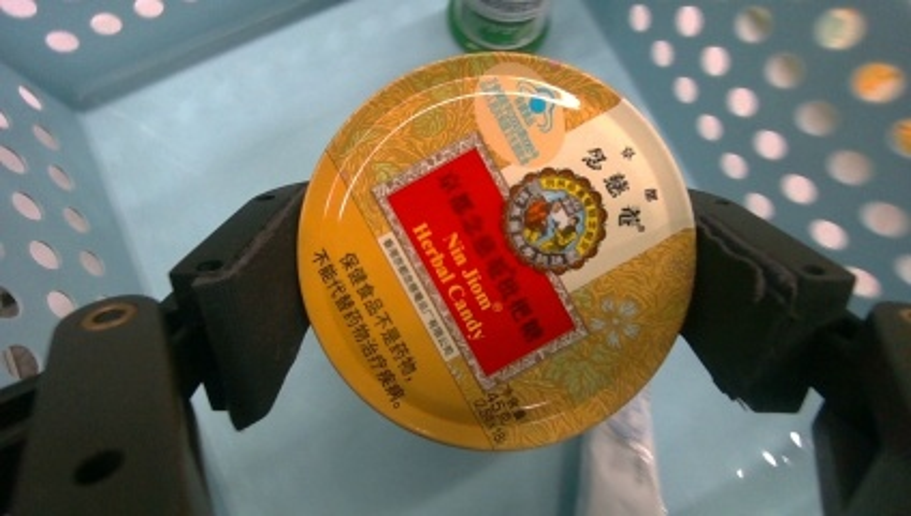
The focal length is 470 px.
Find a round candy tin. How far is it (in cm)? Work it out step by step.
Location: (497, 241)
Opposite edges: (497, 54), (497, 448)
Size in the image = 448 - 54 = 394 px
Actual size ≈ 6.2 cm
Depth = focal length · actual size / size in the image = 470 · 6.2 / 394 = 7.4 cm
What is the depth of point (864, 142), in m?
0.111
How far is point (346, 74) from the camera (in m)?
0.172
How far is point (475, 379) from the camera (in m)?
0.074
